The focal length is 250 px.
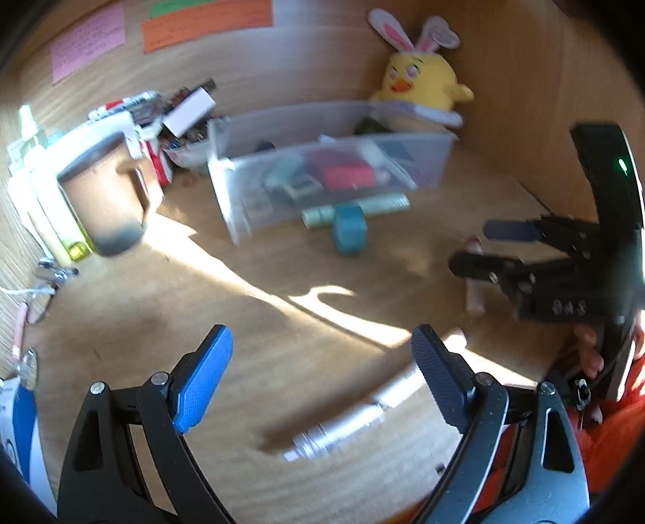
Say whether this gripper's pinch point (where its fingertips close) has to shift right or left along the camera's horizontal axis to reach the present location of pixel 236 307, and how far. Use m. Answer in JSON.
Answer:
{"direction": "left", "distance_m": 0.061}

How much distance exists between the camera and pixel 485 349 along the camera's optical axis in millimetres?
141

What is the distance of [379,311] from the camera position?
0.551ft

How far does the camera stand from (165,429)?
0.044 meters

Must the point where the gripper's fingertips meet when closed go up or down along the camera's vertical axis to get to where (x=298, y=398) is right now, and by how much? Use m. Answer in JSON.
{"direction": "down", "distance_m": 0.045}

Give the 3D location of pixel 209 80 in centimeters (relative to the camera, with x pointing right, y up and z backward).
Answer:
(-16.2, 26.0, -25.9)

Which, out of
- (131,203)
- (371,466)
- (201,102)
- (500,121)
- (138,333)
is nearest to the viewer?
(371,466)

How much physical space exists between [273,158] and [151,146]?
205 mm

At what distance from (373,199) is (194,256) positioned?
178 mm

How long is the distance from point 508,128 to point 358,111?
26.8cm

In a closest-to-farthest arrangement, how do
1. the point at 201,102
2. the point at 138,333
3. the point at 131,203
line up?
1. the point at 138,333
2. the point at 131,203
3. the point at 201,102

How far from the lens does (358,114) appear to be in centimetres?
32.5

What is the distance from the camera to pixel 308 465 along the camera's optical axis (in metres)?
0.100

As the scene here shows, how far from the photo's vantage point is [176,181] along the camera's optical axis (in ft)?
1.008

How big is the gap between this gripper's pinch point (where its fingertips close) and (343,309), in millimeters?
42

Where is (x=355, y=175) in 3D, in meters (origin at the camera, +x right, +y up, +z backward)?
(0.032, 0.081, -0.221)

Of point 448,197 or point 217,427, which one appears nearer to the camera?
point 217,427

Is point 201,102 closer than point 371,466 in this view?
No

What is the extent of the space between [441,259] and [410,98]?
0.969 feet

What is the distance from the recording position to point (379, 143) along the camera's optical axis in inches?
7.95

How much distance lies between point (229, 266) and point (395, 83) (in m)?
0.400

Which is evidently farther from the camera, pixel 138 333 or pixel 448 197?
pixel 448 197

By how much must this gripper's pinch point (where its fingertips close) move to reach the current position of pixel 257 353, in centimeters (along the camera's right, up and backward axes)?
(-4.1, -2.4, -1.7)

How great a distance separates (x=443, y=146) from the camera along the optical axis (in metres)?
0.232

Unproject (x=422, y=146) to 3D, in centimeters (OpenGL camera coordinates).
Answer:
(10.5, 11.9, -22.2)

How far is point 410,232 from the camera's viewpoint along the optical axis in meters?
0.224

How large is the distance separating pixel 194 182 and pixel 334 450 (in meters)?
0.343
